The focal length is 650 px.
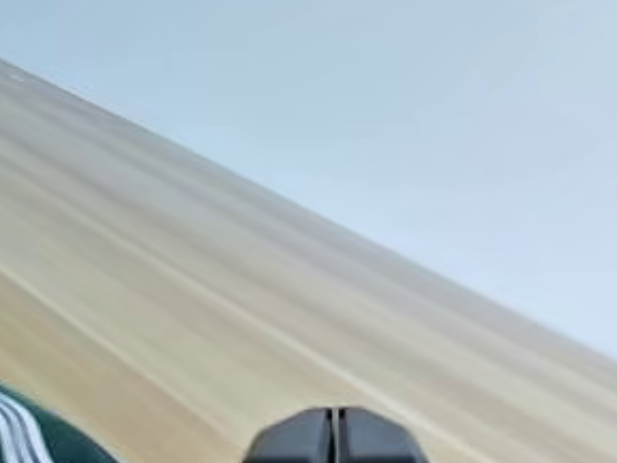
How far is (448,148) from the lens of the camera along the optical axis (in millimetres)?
586

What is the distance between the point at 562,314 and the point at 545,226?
0.08 m

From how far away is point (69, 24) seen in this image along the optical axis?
710mm

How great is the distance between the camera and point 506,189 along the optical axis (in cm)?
57.1

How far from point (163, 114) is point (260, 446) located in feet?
2.10

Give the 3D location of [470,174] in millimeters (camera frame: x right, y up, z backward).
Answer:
(136, 45, -581)

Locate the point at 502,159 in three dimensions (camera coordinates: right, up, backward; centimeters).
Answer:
(15.8, 5.5, -56.9)

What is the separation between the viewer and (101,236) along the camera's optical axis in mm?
409

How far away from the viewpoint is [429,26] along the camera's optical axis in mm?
578

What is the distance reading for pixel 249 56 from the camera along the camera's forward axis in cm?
64.4

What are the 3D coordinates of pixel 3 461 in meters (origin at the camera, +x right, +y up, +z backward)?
(-0.078, -0.058, -0.155)

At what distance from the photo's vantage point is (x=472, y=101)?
57.3 centimetres

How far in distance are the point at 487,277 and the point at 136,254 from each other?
32.2 centimetres

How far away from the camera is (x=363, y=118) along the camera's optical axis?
61.1 cm

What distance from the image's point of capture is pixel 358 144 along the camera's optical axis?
616 mm
